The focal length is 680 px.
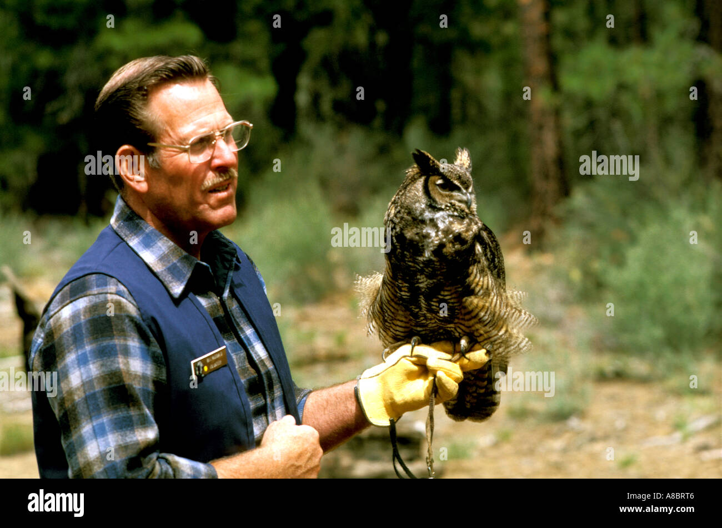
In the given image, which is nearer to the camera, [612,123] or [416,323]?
[416,323]

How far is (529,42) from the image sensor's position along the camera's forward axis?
31.0 ft

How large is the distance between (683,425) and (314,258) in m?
4.90

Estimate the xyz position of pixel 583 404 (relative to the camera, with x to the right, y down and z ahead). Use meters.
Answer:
(1.92, 1.21, 5.87)

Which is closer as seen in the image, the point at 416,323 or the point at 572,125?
the point at 416,323

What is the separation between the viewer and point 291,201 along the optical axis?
34.8 feet

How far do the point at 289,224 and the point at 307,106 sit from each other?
162 cm

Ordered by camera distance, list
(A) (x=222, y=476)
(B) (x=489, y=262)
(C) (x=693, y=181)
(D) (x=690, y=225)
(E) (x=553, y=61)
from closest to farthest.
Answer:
(A) (x=222, y=476) → (B) (x=489, y=262) → (D) (x=690, y=225) → (C) (x=693, y=181) → (E) (x=553, y=61)

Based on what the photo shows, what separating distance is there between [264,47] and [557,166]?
4585 mm

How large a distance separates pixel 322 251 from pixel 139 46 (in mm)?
3279

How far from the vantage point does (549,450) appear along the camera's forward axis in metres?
5.41

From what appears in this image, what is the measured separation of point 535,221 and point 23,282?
24.0 ft

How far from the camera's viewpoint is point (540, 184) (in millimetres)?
9938

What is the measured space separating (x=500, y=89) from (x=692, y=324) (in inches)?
375

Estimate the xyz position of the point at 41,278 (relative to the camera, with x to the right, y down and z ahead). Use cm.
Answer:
(-451, 21, 963)

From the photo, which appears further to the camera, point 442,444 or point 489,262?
point 442,444

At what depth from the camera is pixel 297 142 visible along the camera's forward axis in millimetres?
11711

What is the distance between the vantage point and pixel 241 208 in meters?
13.4

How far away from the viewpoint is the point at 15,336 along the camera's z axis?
26.2 ft

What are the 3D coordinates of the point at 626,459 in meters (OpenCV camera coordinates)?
(1.95, 1.44, 5.01)

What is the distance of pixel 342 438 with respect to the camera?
88.7 inches

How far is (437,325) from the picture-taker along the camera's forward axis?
2.60 m

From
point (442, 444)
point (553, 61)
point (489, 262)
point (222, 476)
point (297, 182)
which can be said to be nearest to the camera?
point (222, 476)
